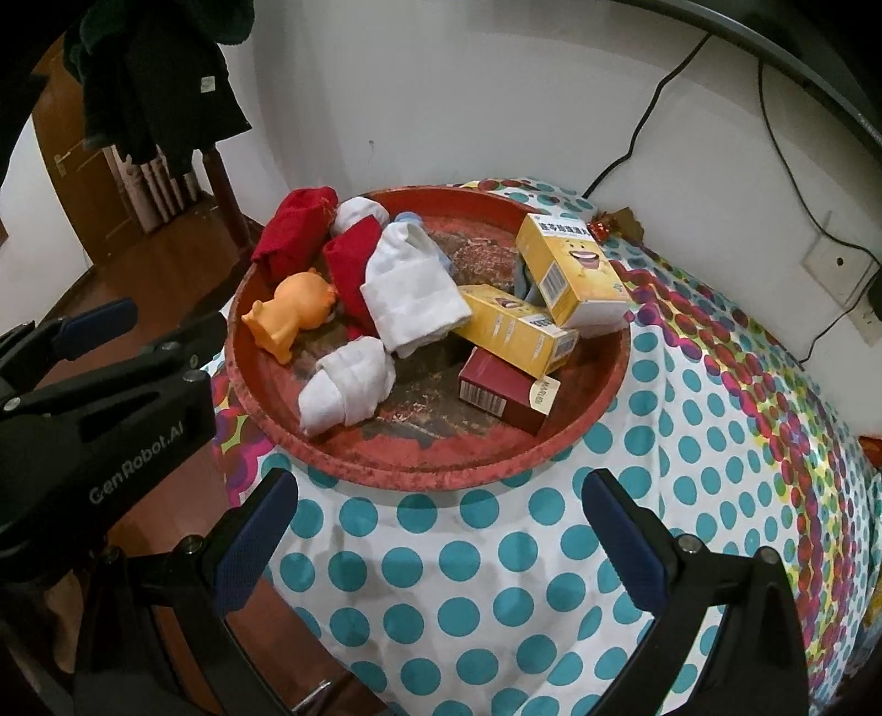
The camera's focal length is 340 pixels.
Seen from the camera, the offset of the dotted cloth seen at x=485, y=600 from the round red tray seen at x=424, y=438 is 0.037 metres right, 0.089 metres down and 0.058 metres back.
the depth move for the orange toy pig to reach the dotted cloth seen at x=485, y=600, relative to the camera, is closer
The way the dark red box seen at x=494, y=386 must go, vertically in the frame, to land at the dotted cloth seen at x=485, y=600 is down.
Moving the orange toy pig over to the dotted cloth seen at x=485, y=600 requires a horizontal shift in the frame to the right.
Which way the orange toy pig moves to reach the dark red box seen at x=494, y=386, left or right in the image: right.
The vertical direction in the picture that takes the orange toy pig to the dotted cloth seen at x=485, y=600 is down.
